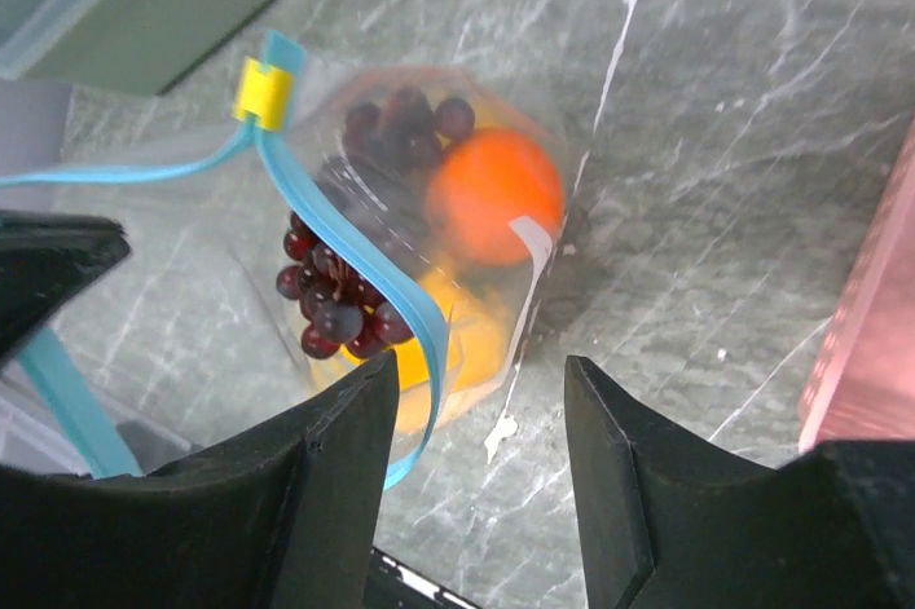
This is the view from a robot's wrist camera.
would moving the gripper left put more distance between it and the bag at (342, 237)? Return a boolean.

false

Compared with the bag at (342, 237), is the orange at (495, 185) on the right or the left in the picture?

right

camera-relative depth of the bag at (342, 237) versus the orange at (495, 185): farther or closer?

closer

